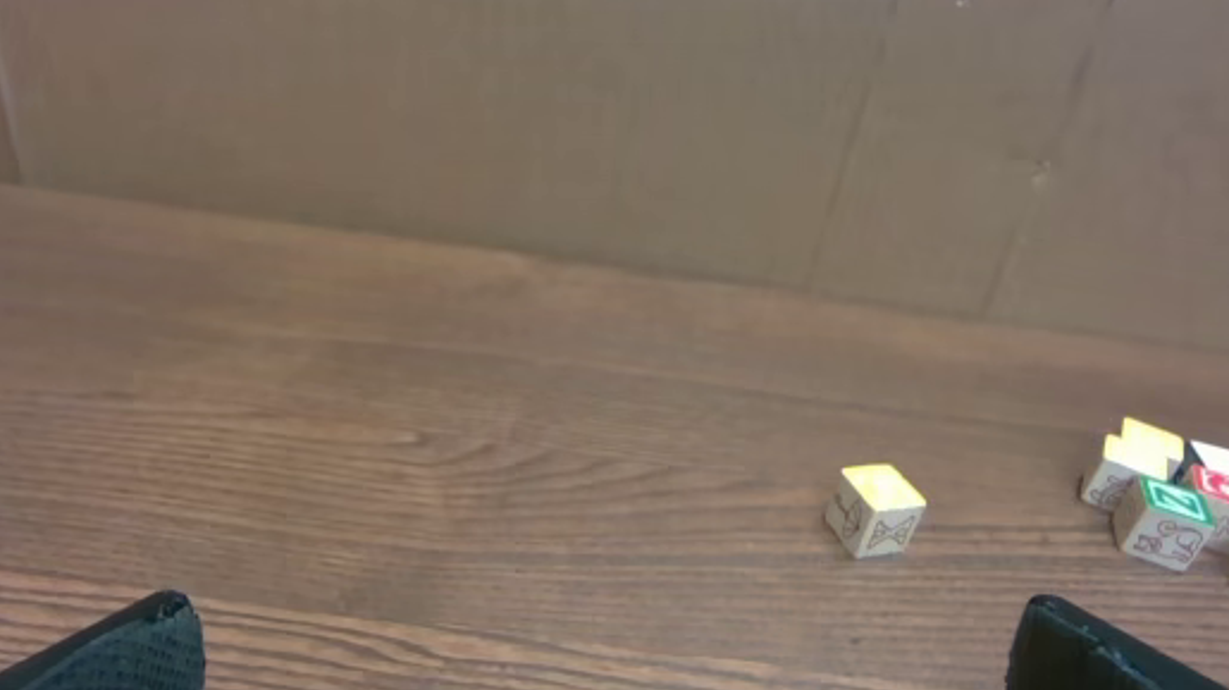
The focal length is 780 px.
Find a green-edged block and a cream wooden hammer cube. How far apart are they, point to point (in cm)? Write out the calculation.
Green-edged block: at (1172, 500), depth ≈ 37.9 cm
Cream wooden hammer cube: at (874, 512), depth ≈ 34.9 cm
Gap in the image plane ≈ 15.9 cm
Depth gap = 37.9 - 34.9 = 3.0 cm
Straight-line distance = sqrt(gap in the image plane^2 + depth gap^2) = sqrt(15.9^2 + 3.0^2) = 16.2 cm
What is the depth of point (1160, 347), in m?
0.619
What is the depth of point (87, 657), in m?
0.073
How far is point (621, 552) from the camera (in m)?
0.348
